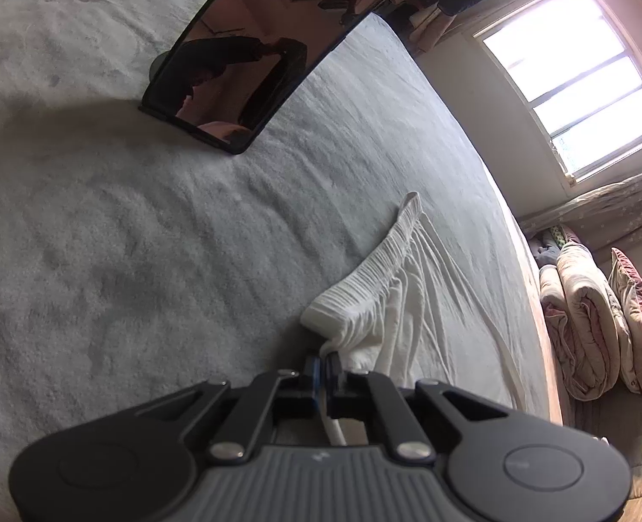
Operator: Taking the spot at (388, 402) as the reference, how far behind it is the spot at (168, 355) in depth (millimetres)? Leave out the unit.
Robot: 31
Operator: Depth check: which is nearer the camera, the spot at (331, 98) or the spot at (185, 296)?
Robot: spot at (185, 296)
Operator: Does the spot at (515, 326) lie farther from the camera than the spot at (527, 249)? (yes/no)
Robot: No
